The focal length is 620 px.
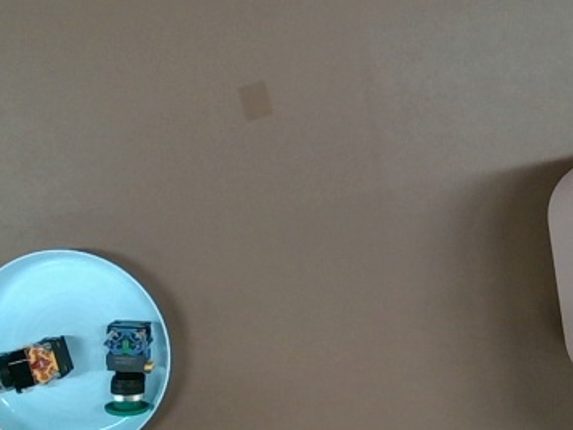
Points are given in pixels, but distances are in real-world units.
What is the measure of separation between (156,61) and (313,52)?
0.437 feet

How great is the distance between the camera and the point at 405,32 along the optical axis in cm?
53.3

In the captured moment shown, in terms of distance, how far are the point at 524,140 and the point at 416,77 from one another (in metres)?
0.106

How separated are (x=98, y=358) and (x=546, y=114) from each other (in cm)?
44.3

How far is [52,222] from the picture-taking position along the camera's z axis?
54.4 centimetres

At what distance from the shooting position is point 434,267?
21.33 inches

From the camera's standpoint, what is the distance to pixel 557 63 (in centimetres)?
53.2

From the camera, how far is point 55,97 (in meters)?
0.539

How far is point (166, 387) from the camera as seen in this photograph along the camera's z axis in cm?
53.3

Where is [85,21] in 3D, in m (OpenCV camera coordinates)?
(-0.169, -0.162, 0.535)

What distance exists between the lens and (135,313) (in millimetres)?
543

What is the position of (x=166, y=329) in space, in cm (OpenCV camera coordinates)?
(-10.3, 9.9, 52.8)

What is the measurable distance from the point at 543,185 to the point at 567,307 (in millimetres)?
107

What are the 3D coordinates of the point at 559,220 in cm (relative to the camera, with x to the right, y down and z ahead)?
(21.2, 0.5, 48.3)

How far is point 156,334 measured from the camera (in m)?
0.539

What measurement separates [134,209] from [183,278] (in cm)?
7.4

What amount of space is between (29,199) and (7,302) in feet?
0.309

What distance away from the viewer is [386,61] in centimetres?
53.4
